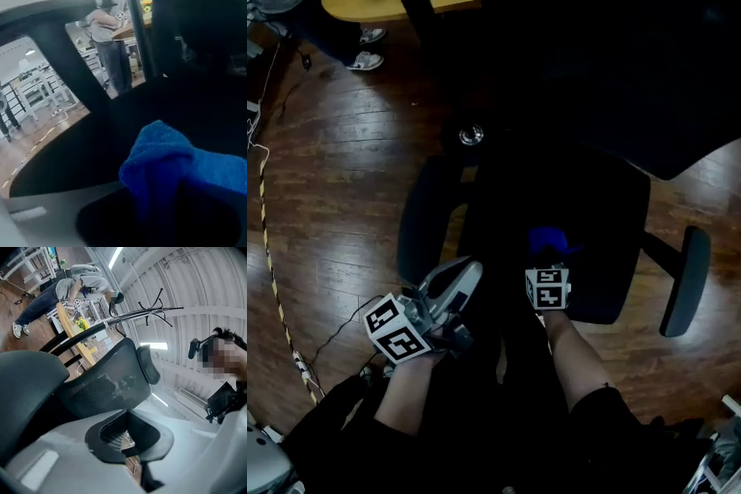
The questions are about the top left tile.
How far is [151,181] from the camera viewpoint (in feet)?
0.25

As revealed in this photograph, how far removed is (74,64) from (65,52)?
1.07 inches

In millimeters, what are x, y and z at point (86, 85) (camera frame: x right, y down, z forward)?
(-75, -73, 246)

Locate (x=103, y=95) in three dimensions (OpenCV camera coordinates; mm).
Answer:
(-44, -60, 272)

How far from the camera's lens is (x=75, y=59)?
219mm

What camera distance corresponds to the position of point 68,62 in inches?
8.46

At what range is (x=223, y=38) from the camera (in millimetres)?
150

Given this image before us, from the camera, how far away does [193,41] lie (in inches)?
7.63

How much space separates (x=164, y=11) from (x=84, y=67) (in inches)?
7.87

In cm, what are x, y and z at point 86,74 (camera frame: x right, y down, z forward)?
(-7.6, -9.4, 23.9)

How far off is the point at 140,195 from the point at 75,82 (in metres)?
0.23

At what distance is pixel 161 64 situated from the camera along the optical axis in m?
0.29

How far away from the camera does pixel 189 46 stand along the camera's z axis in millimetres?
208

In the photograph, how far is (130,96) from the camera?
0.900 feet

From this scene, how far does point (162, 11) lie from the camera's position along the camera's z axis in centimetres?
19.1
